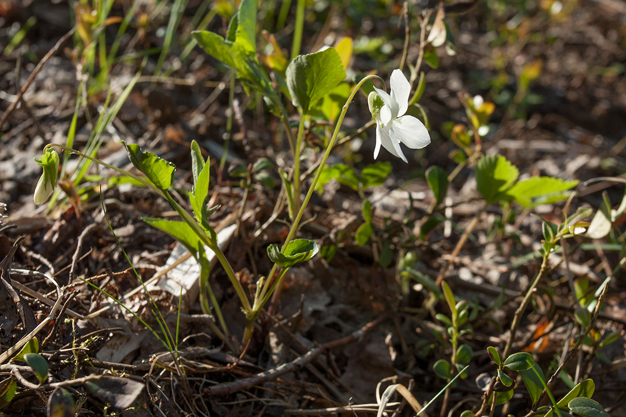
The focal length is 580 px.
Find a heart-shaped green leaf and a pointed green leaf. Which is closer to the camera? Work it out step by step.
Heart-shaped green leaf: pixel (313, 77), depth ≈ 13.6 cm
Pointed green leaf: pixel (539, 189), depth ≈ 17.0 cm
Comparison: 13.6 < 17.0
Closer: heart-shaped green leaf
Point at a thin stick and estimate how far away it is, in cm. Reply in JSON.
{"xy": [290, 364], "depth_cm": 15.5}
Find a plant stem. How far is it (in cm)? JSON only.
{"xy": [523, 307], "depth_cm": 15.4}
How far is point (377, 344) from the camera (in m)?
0.177
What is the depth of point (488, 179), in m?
0.173
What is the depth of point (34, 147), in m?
0.226
